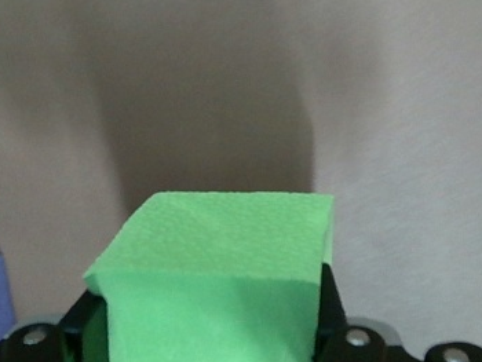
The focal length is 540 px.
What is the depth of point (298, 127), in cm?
19.5
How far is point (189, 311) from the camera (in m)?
0.13
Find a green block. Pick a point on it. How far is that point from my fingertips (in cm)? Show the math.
Where the fingertips would meet: pixel (217, 306), depth ≈ 16.4 cm
Green block: pixel (208, 278), depth ≈ 12.4 cm
Ahead = object depth - fingertip depth = 12.4 - 16.4 = -4.0 cm
Right of the fingertips ≈ 0.0 cm
Down from the fingertips ≈ -2.2 cm
Distance = sqrt(ahead^2 + right^2 + down^2) = sqrt((-4.0)^2 + 0.0^2 + (-2.2)^2) = 4.6 cm
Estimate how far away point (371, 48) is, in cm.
18.6
